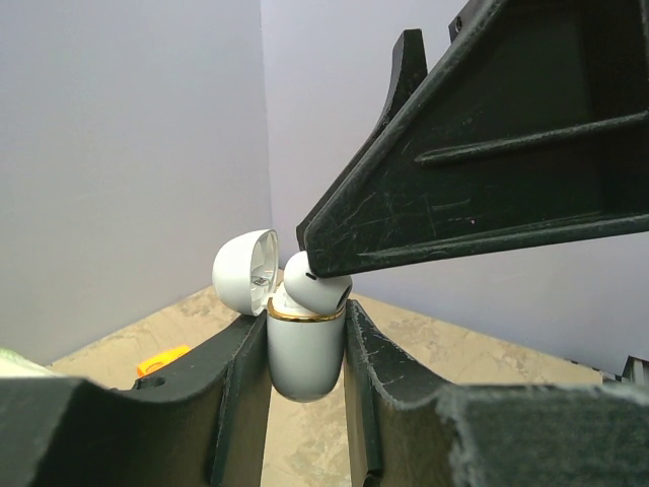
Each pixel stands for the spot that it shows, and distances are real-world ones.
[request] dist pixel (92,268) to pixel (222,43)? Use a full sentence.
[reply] A straight line from pixel (92,268) to pixel (222,43) would be 0.464 m long.
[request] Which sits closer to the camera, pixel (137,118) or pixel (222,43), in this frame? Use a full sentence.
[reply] Comparing how far pixel (137,118) and pixel (222,43) are from the camera, the nearer is pixel (137,118).
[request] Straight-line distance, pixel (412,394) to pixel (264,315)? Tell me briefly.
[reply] Going straight from pixel (412,394) to pixel (264,315) covers 0.062 m.
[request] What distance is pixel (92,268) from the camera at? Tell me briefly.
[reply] Along the camera's viewing axis, pixel (92,268) is 0.621 m out.
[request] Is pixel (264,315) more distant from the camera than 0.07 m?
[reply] yes
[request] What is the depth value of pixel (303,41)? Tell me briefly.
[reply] Pixel (303,41) has a depth from the camera of 0.758 m.
